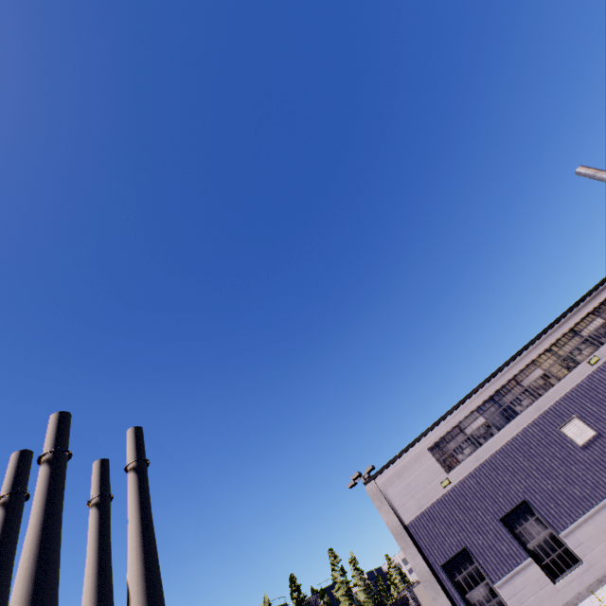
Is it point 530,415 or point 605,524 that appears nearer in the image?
point 605,524

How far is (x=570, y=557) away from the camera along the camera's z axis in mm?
12406

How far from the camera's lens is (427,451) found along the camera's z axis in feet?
54.9

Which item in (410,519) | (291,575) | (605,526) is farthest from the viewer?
(291,575)

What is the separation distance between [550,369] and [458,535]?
30.8 ft

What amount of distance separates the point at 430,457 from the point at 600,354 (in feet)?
32.1

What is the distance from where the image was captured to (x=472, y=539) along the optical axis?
14102 millimetres

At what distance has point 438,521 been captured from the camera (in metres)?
15.0

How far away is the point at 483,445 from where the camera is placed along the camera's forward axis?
15.5 metres

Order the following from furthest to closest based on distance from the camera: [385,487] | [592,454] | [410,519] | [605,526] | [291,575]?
[291,575] → [385,487] → [410,519] → [592,454] → [605,526]

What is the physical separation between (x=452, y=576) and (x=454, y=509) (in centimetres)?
265

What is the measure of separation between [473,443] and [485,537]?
3.97 meters

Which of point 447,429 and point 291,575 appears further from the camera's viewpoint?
point 291,575

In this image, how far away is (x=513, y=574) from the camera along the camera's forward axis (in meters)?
12.9

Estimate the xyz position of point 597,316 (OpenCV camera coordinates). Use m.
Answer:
(15.21, 0.71, 15.67)

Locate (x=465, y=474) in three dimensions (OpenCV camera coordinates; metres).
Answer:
(8.23, 8.71, 15.36)

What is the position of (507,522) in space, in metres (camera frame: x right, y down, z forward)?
(9.34, 10.03, 13.87)

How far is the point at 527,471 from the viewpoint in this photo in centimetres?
1420

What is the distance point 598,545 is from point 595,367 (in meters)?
7.41

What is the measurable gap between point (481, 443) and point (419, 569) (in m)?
6.66

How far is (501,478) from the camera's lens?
14.6 metres

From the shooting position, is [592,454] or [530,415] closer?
[592,454]

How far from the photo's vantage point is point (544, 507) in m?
13.4
